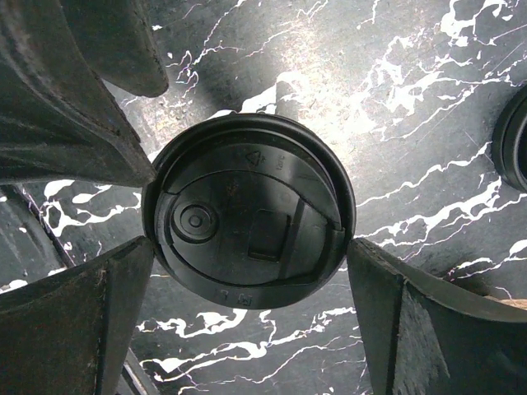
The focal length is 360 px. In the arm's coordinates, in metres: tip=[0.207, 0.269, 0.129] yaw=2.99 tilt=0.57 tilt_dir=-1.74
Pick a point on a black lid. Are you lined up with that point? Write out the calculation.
Black lid: at (249, 222)
Spot straight below the gripper: (246, 243)
Offset right in the image ≈ 0.001 m
Offset up in the image ≈ 0.012 m
Image right, in the arm's axes = (cos(yaw), sin(yaw)) = (cos(2.99), sin(2.99)) = (-0.989, 0.151)
Image up, in the arm's axes = (-sin(yaw), cos(yaw)) = (-0.151, -0.989)
Move = offset right × image right + offset up × image up = 0.001 × (-0.989, 0.151) + 0.012 × (-0.151, -0.989) = (-0.003, -0.012) m
Target = tip + move = (0.207, 0.269) + (-0.003, -0.012) = (0.204, 0.257) m
Length of the move = √((-0.003)² + (-0.012)²) = 0.012 m
Lined up (within 0.02 m)? 0.012 < 0.02, so yes
